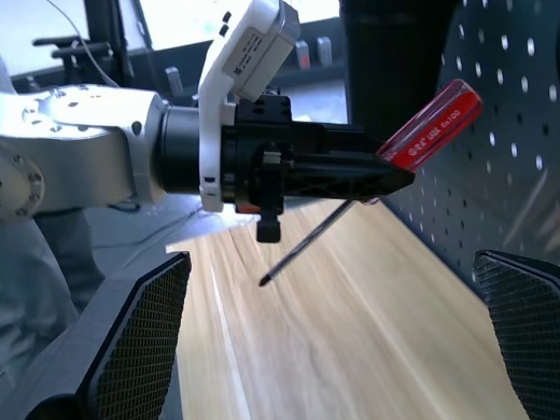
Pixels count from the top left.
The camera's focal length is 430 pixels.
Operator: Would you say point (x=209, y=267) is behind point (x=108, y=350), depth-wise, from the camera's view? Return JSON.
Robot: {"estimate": true}
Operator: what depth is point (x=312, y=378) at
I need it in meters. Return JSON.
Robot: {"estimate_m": 0.349}
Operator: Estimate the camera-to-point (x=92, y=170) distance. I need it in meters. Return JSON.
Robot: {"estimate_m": 0.211}
